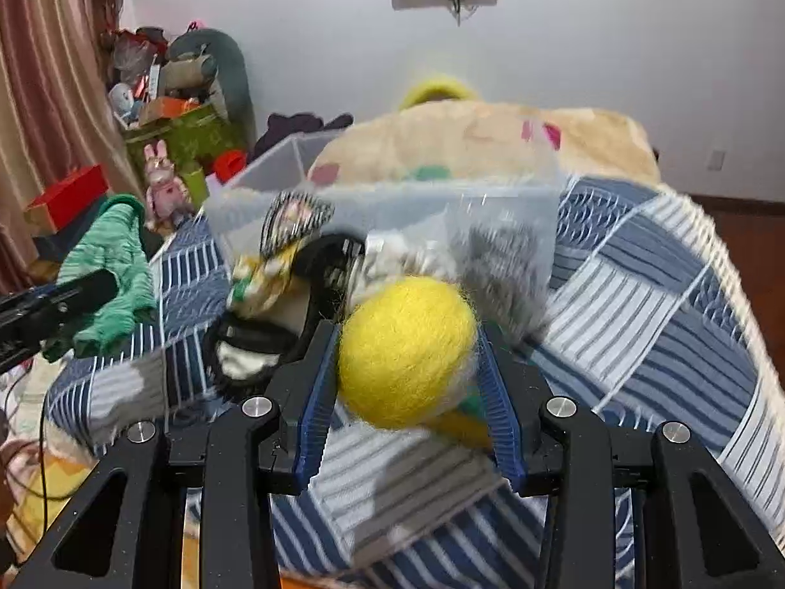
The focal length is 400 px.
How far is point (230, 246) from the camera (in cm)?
28.8
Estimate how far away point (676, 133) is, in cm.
134.8
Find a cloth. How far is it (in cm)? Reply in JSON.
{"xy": [108, 247], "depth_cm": 18.0}
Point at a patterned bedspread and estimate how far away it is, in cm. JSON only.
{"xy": [647, 336], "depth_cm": 18.6}
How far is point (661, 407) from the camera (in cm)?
15.0
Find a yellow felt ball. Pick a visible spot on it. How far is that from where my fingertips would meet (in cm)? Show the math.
Where the fingertips would meet: at (408, 346), depth: about 12.9 cm
Yellow felt ball: at (407, 345), depth: about 10.5 cm
Forward = object depth - fingertip depth = 10.5 - 12.9 = -2.4 cm
Right of the fingertips: about 0.0 cm
Down from the fingertips: about -0.7 cm
Straight-line distance = sqrt(forward^2 + right^2 + down^2) = sqrt((-2.4)^2 + 0.0^2 + (-0.7)^2) = 2.5 cm
